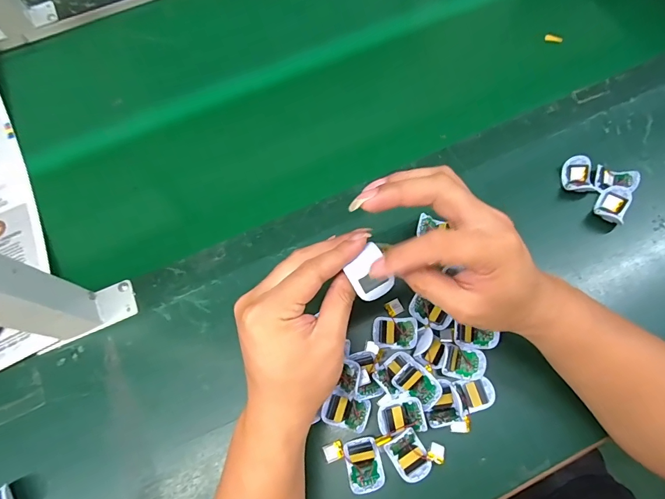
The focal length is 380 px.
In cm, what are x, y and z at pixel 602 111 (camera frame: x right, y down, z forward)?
(32.3, -16.4, 44.0)

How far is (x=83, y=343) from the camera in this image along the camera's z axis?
39.5 centimetres

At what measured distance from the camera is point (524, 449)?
1.036 ft

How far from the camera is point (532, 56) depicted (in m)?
0.75

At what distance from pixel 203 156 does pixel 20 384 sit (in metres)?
0.40

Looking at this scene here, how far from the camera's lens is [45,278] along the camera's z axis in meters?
0.35

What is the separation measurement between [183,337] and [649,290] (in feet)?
1.55

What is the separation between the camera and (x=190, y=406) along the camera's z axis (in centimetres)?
36.5

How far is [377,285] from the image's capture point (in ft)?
0.90

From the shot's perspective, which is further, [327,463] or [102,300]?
[102,300]

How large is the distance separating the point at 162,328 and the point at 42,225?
0.670 ft

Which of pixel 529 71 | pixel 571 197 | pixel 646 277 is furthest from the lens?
pixel 529 71

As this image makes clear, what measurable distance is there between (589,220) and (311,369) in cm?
34.7

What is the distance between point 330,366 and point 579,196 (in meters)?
0.34

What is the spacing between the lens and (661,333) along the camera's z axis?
0.34 meters

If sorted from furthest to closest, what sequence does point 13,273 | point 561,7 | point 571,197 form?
point 561,7
point 571,197
point 13,273

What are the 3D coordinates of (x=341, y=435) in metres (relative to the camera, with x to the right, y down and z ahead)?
(0.009, 0.169, 0.337)

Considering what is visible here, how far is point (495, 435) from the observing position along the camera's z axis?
0.32 metres

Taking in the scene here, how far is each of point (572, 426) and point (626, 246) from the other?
0.644ft

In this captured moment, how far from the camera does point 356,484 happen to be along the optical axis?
0.32 m

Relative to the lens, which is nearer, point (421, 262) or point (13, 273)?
point (421, 262)

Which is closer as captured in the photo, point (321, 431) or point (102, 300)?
point (321, 431)

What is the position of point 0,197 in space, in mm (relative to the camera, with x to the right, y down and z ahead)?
(-378, -57, 487)
